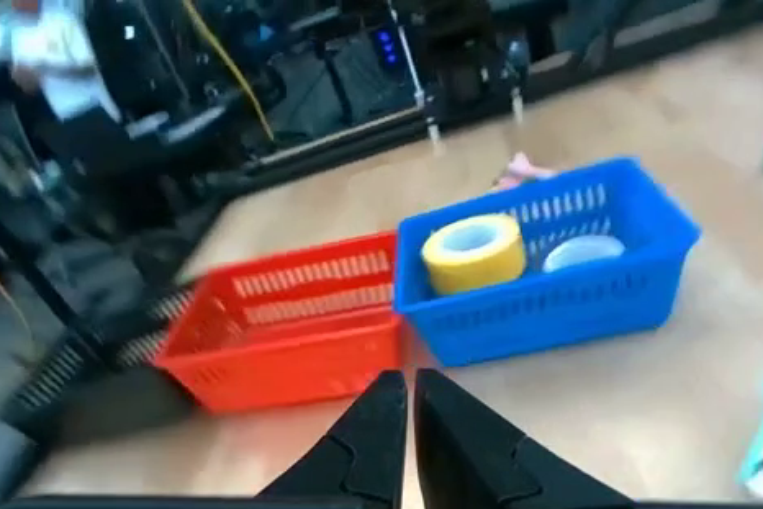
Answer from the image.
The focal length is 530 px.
> Which of the blue basket and the yellow roll is at the front, depth-wise?
a. the yellow roll b. the blue basket
b
> What's the blue basket's width?
a. 139.8 centimetres b. 67.0 centimetres c. 15.4 centimetres d. 32.1 centimetres
c
> How far apart, point to point, are the blue basket at column 608, row 297 and the yellow roll at column 474, row 252?
a. 4.7 centimetres b. 8.0 centimetres
b
